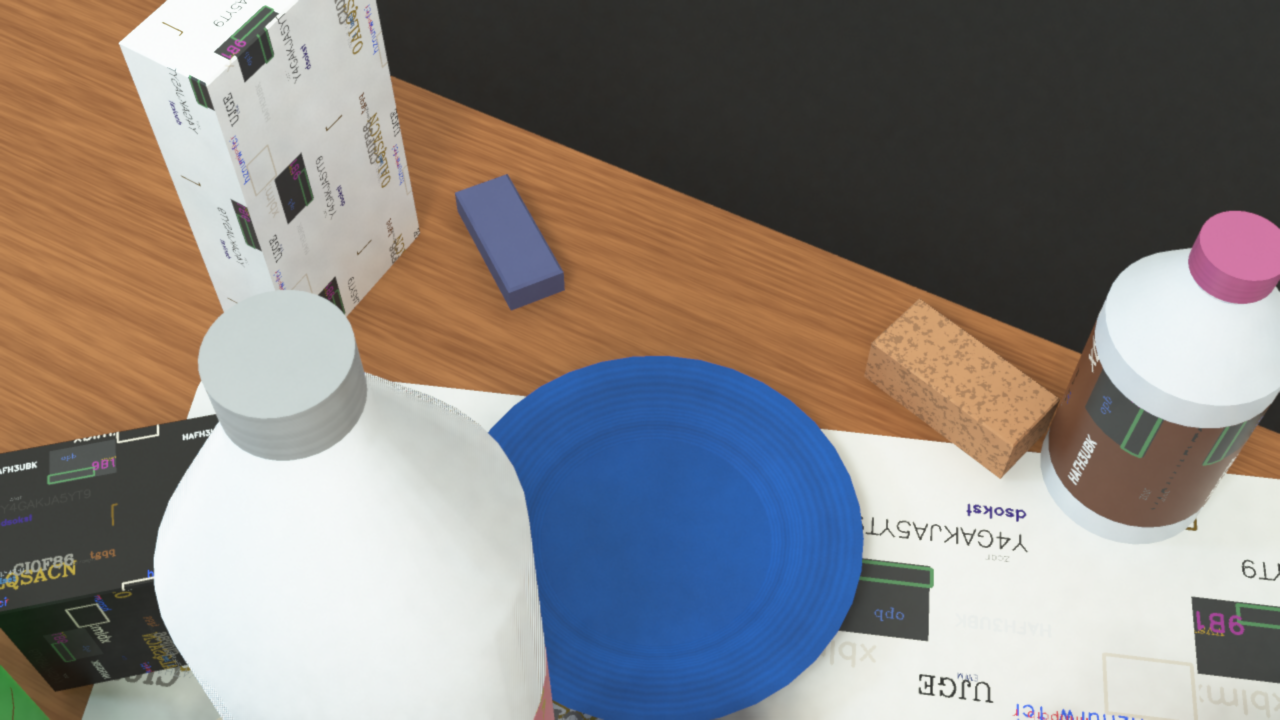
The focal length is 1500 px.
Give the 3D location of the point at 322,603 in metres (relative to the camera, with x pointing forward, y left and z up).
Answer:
(0.315, 0.067, -0.051)

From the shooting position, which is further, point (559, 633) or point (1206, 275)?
point (559, 633)

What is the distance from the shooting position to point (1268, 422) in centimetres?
109.1

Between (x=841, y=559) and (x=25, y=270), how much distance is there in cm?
39.5

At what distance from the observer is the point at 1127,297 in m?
0.540

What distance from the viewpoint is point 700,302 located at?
68.2cm

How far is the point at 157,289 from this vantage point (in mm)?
685

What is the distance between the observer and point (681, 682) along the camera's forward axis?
22.33 inches

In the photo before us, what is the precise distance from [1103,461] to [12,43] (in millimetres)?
576

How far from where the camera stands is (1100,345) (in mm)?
552

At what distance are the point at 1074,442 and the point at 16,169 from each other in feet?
1.665

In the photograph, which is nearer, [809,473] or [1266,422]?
[809,473]

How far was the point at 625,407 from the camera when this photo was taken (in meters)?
0.637

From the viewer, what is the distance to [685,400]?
63.8 cm

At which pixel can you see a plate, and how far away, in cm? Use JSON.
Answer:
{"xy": [680, 536], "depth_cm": 61.0}

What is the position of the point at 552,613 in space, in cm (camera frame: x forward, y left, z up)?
(58.7, 3.4, -9.9)

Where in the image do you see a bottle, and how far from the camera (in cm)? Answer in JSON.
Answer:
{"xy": [345, 539], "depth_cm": 30.9}

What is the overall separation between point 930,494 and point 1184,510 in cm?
10.0

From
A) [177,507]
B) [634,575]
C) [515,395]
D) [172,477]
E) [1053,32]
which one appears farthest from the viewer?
[1053,32]
